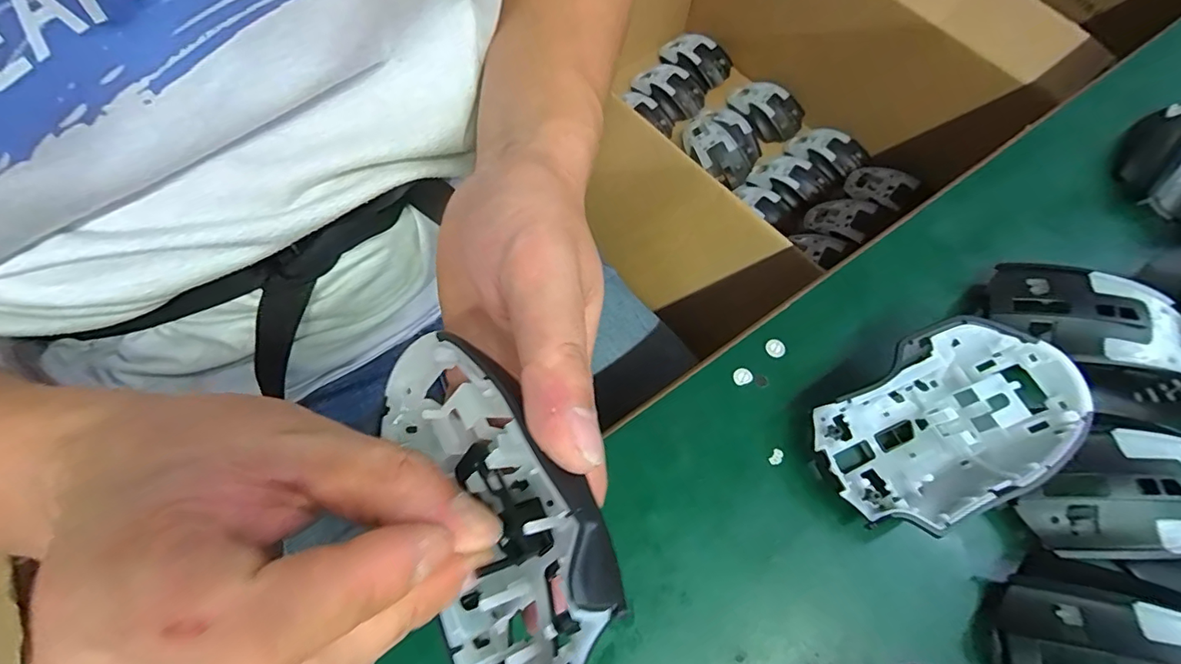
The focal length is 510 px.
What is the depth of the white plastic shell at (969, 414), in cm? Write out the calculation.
Edges: (839, 496), (1079, 369)
True size ≈ 12.8 cm
Apparent size = √((1079 − 839)² + (496 − 369)²) = 272 px
Depth = focal length × true size ÷ apparent size = 510 × 12.8 ÷ 272 = 24.0 cm
